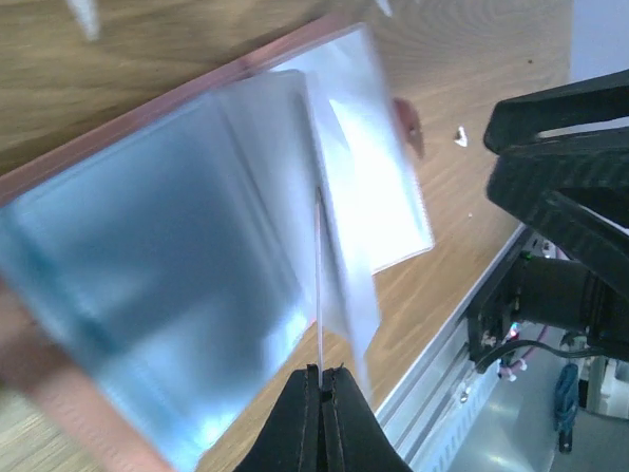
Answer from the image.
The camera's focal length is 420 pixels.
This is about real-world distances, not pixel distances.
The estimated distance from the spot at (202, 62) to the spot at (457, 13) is 7.6 in.
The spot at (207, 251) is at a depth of 4.9 in.
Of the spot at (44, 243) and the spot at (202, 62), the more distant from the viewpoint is the spot at (202, 62).
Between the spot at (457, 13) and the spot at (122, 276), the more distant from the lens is the spot at (457, 13).
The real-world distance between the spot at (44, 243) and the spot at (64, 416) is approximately 1.9 in.
